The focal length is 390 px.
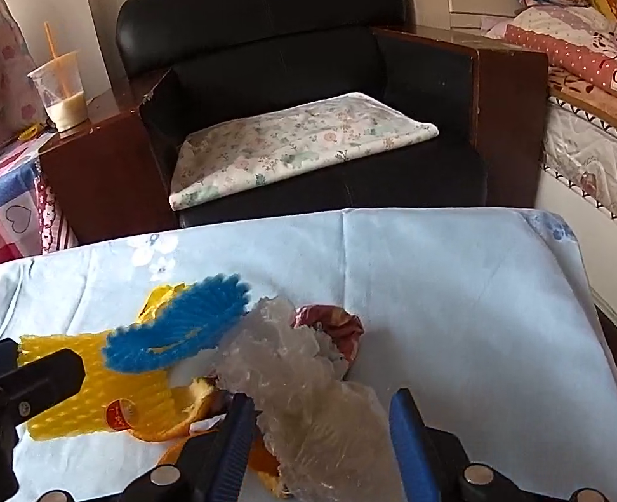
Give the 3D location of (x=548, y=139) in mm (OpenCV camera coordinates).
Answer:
(509, -257, 707)

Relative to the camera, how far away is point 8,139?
0.853 metres

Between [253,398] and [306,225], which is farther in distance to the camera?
[306,225]

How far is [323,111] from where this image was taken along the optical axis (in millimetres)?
823

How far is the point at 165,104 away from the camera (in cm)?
70.7

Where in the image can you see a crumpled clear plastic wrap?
(319, 409)

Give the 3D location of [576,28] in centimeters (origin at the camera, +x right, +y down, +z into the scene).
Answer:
(63.6, -57.3, 67.6)

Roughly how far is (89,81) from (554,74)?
121.8 cm

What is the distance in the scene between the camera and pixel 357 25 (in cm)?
97.2

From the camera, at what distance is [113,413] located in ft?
0.514

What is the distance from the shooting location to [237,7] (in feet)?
2.937

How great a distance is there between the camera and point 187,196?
0.597 metres

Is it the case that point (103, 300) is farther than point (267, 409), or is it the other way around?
point (103, 300)

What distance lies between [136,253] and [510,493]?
29.5 centimetres

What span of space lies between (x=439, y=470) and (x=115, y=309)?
25.4cm

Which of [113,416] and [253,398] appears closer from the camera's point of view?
[253,398]

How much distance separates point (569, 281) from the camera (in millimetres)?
202

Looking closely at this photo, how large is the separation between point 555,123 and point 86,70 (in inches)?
48.41
